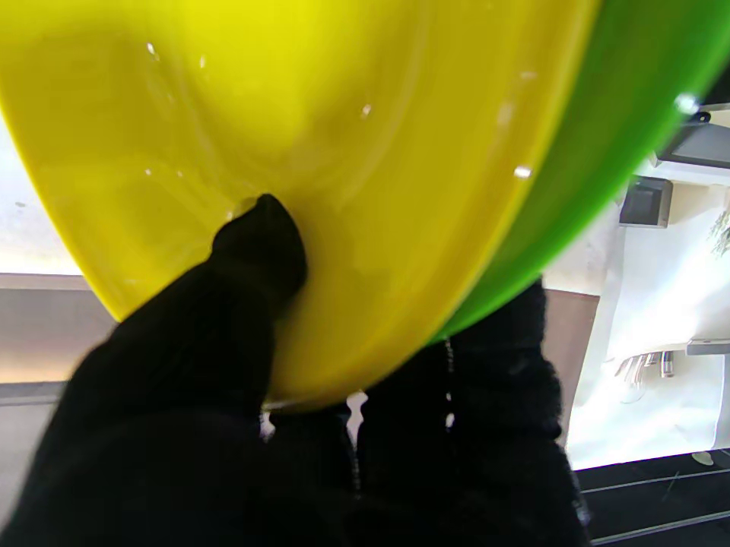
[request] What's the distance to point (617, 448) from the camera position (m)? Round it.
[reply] 1.7 m
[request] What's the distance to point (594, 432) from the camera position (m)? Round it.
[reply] 1.7 m
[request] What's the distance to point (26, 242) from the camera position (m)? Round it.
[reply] 0.4 m
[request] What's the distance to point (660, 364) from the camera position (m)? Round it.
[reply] 1.6 m
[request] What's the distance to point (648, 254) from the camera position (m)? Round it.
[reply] 1.4 m
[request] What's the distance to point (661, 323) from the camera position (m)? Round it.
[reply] 1.5 m
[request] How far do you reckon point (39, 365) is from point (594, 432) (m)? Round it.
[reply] 1.9 m
